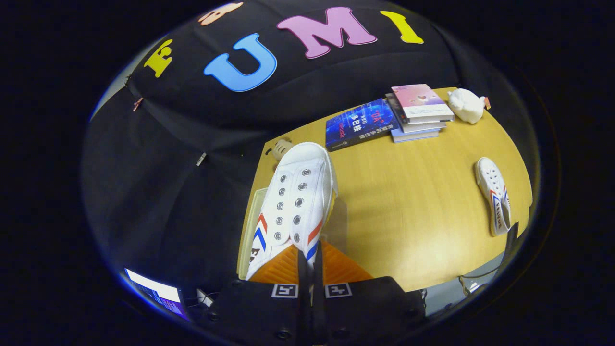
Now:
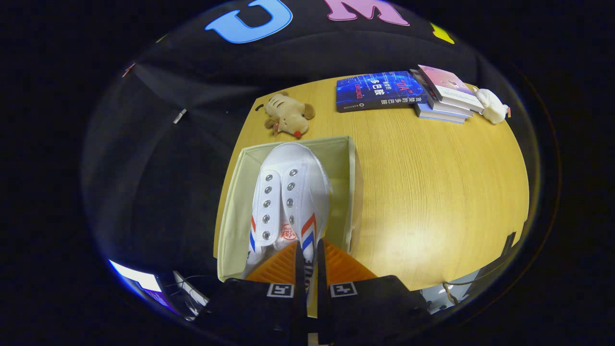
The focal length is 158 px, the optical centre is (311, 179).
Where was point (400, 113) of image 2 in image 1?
[378, 143]
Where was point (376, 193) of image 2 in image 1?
[359, 214]
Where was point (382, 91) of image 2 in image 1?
[359, 126]
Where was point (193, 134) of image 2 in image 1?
[214, 175]
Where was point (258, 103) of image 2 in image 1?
[267, 147]
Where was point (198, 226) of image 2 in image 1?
[223, 254]
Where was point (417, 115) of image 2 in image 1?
[392, 141]
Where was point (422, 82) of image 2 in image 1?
[395, 106]
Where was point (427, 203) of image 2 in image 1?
[403, 217]
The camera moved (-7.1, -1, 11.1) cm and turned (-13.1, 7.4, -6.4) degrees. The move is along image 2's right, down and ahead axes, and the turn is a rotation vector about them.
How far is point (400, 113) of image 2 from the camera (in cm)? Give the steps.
In image 1: (378, 143)
Lens distortion: too large to triangulate
Depth by eye: about 36.8 cm
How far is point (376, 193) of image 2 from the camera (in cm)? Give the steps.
In image 1: (359, 214)
Lens distortion: too large to triangulate
Depth by eye: about 32.0 cm
